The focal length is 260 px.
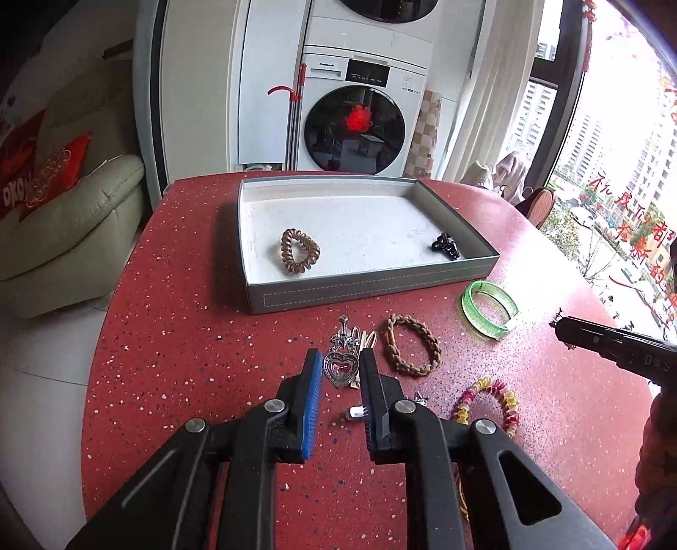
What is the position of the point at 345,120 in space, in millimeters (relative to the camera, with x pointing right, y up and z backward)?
(19, 773, -1015)

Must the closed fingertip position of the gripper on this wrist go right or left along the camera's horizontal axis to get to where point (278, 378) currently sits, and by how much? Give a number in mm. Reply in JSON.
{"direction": "left", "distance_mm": 45}

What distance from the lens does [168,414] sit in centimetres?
14.0

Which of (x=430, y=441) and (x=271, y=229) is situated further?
(x=271, y=229)

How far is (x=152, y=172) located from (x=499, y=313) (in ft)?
3.71

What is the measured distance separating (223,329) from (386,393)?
156mm

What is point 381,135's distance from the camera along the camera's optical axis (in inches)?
43.25

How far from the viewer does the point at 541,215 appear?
72.3cm

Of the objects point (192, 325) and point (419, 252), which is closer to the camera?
point (192, 325)

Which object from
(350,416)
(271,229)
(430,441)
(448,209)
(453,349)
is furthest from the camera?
(448,209)

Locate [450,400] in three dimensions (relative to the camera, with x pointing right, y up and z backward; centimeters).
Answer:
(8.6, -8.8, -18.0)

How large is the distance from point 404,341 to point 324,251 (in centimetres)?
12.8

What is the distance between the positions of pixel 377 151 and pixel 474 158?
48.6cm

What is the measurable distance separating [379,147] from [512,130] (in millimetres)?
663

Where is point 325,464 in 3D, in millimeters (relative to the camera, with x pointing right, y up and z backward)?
(-10, -111, -139)

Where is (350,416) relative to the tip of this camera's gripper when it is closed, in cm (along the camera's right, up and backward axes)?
(0.7, -5.1, -3.1)

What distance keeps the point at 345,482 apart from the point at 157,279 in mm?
252

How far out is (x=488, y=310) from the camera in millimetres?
257

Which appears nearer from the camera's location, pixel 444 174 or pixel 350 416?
pixel 350 416

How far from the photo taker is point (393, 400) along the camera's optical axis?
85 millimetres

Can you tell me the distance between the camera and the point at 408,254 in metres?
0.30

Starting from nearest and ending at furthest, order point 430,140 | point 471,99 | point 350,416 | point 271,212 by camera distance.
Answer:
point 350,416 → point 271,212 → point 471,99 → point 430,140

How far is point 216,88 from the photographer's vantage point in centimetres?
58.9

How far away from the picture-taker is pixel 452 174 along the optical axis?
1172mm

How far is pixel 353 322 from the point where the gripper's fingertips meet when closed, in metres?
0.09

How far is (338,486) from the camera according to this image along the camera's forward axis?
129 millimetres

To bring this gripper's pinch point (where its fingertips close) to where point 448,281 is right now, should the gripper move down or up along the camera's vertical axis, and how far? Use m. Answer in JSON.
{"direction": "up", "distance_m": 0.044}
